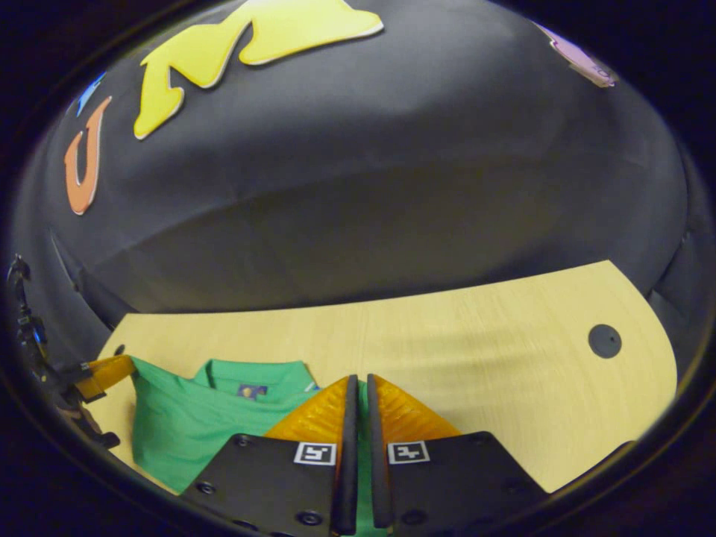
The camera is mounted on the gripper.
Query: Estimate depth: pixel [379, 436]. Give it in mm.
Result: Measured from the camera, pixel [379, 436] is 72 mm away.
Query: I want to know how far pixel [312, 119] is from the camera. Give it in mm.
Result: The z-distance from the camera to pixel [312, 119] is 176 mm.
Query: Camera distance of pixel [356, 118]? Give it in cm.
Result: The depth of pixel [356, 118] is 17.4 cm.
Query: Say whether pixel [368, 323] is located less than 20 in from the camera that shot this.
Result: yes
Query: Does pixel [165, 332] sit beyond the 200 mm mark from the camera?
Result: yes
